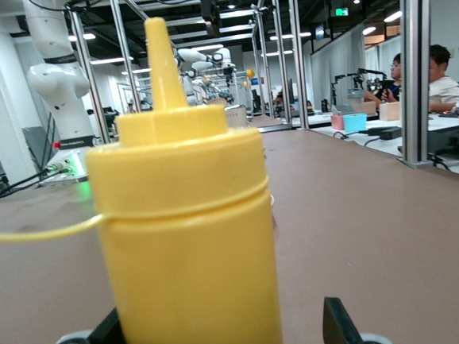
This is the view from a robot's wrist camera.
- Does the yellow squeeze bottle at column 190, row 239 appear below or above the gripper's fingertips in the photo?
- Above
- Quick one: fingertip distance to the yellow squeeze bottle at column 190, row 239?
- About 9.0 cm
